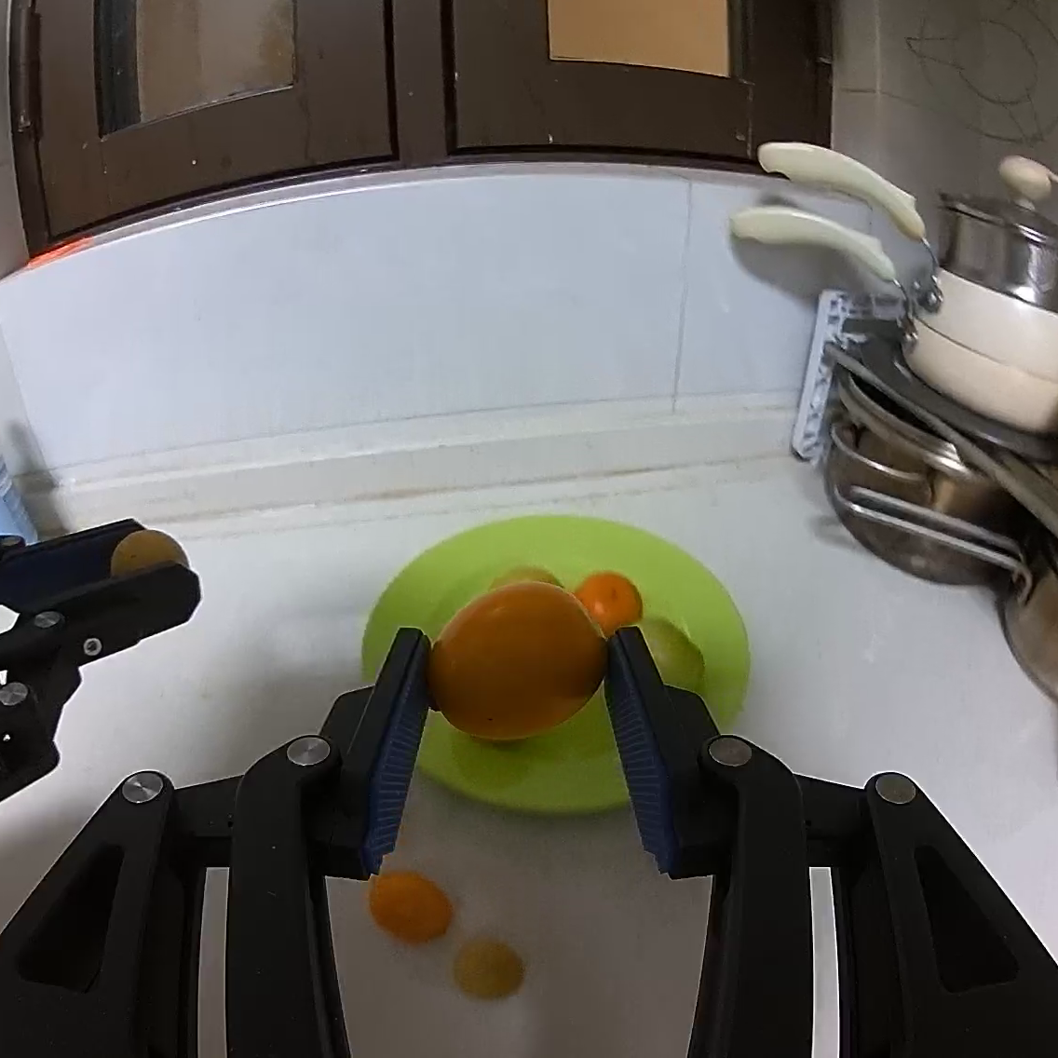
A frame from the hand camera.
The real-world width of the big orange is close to 4 centimeters.
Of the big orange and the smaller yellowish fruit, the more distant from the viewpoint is the smaller yellowish fruit.
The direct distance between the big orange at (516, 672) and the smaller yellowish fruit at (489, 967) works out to 16 centimeters.
